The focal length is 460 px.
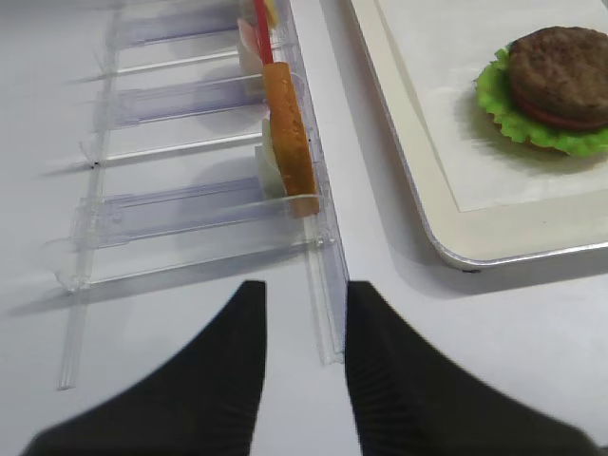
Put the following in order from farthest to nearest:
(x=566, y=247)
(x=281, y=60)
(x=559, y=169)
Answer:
(x=281, y=60), (x=559, y=169), (x=566, y=247)

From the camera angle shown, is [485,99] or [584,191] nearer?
[584,191]

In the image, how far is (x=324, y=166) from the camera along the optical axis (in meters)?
0.356

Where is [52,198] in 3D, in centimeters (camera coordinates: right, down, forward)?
(-19.4, -0.6, 36.1)

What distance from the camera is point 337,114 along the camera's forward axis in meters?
0.387

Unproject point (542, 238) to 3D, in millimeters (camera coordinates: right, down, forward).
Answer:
(156, 21, 307)

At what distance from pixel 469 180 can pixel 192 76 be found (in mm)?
260

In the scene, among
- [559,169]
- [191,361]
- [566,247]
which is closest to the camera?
[191,361]

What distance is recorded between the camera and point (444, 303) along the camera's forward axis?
0.949 ft

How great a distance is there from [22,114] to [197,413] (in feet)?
1.448

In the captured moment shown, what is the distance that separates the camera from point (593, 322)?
276mm

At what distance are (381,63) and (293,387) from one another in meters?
0.283

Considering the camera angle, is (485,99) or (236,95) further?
(236,95)

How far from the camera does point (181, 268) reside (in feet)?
1.042

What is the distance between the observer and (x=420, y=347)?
0.278ft

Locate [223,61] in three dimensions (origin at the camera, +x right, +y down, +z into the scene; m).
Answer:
(-0.076, -0.136, 0.437)

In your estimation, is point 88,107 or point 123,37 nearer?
point 88,107

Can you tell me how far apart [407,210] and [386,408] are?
0.863ft

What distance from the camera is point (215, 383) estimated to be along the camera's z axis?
0.071 m

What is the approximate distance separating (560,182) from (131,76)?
1.218ft

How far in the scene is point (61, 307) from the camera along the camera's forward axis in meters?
0.309

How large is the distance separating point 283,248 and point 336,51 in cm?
20.9

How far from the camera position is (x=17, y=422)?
0.885 ft
